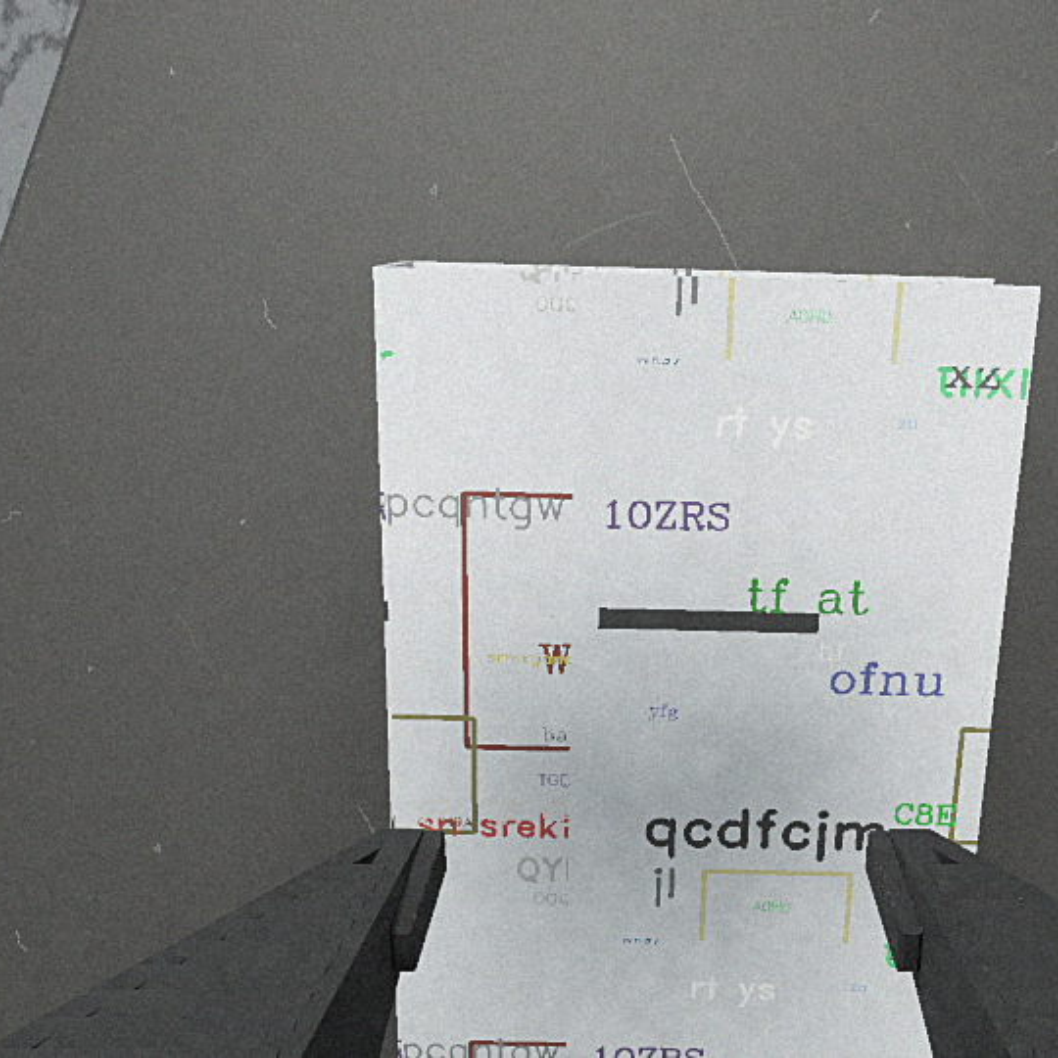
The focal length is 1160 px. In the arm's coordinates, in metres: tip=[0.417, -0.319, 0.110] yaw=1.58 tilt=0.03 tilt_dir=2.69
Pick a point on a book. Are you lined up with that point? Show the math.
Book: at (686, 639)
Where the gripper would land: (648, 577)
Error right in the image ≈ 0.007 m
Error up in the image ≈ -0.012 m
Image right, in the arm's axes = (cos(yaw), sin(yaw)) = (cos(1.58), sin(1.58)) = (-0.009, 1.000)
Image up, in the arm's axes = (-sin(yaw), cos(yaw)) = (-1.000, -0.009)
Move = error right × image right + error up × image up = 0.007 × (-0.009, 1.000) + (-0.012) × (-1.000, -0.009) = (0.012, 0.007) m
Target = tip + move = (0.417, -0.319) + (0.012, 0.007) = (0.429, -0.312) m
Distance to move = √(0.012² + 0.007²) = 0.014 m
Lined up (within 0.02 m)? 0.014 < 0.02, so yes
